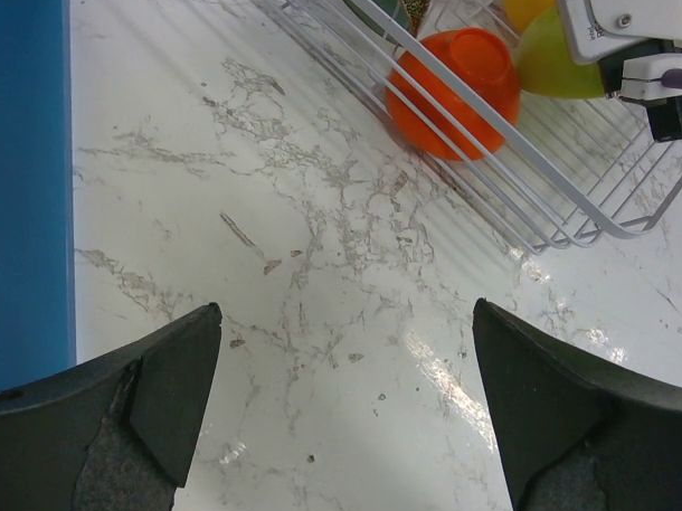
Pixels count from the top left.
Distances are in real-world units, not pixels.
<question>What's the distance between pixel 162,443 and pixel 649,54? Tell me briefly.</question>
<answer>Best guess: 26.8 centimetres.</answer>
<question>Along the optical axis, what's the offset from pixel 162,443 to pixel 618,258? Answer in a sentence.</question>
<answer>Depth difference is 27.0 centimetres.</answer>
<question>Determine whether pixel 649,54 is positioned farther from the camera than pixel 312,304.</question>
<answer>nope</answer>
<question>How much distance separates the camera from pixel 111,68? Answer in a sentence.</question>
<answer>It's roughly 36.6 centimetres from the lens.</answer>
